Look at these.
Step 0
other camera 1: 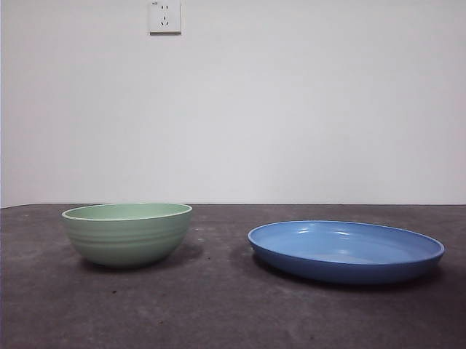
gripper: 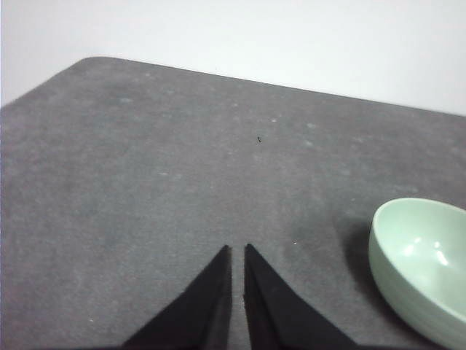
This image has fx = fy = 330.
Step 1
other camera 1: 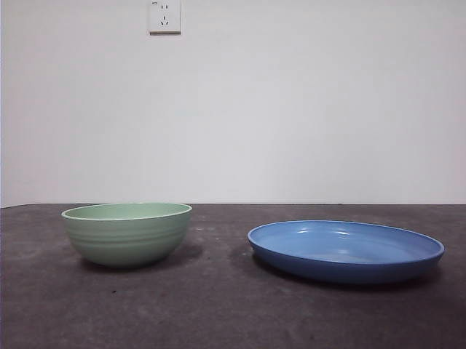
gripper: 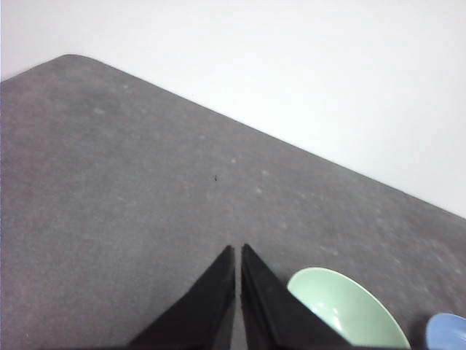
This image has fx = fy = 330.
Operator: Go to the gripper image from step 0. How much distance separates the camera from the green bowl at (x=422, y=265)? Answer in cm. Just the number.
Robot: 29.8
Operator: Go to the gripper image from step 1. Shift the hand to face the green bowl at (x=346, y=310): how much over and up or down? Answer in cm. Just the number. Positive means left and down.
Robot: [-11.7, +19.4]
